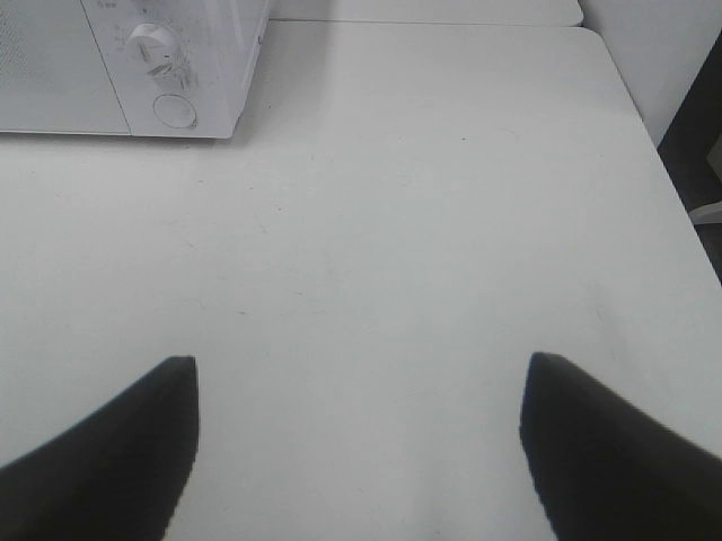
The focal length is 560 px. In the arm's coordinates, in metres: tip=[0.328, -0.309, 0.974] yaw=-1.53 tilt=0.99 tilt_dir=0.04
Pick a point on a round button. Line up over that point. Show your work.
Round button: pixel (174, 109)
Where the gripper would land: below the picture
Error right in the picture ≈ -0.154 m
Error up in the picture ≈ 0.348 m
Picture right, in the arm's axes = (cos(yaw), sin(yaw)) = (cos(-1.53), sin(-1.53)) = (0.041, -0.999)
Picture up, in the arm's axes = (-sin(yaw), cos(yaw)) = (0.999, 0.041)
Move = error right × picture right + error up × picture up = -0.154 × (0.041, -0.999) + 0.348 × (0.999, 0.041) = (0.341, 0.168) m
Goal = tip + move = (0.328, -0.309) + (0.341, 0.168) = (0.669, -0.141) m
Length of the move = √(0.341² + 0.168²) = 0.380 m
Lined up to begin with (within 0.02 m)? 0.380 ≥ 0.02, so no
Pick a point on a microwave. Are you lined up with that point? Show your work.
Microwave: pixel (151, 68)
Where the gripper would land: below the picture
Error right in the picture ≈ -0.156 m
Error up in the picture ≈ 0.335 m
Picture right, in the arm's axes = (cos(yaw), sin(yaw)) = (cos(-1.53), sin(-1.53)) = (0.041, -0.999)
Picture up, in the arm's axes = (-sin(yaw), cos(yaw)) = (0.999, 0.041)
Move = error right × picture right + error up × picture up = -0.156 × (0.041, -0.999) + 0.335 × (0.999, 0.041) = (0.328, 0.170) m
Goal = tip + move = (0.328, -0.309) + (0.328, 0.170) = (0.656, -0.139) m
Length of the move = √(0.328² + 0.170²) = 0.369 m
Lined up (within 0.02 m)? 0.369 ≥ 0.02, so no
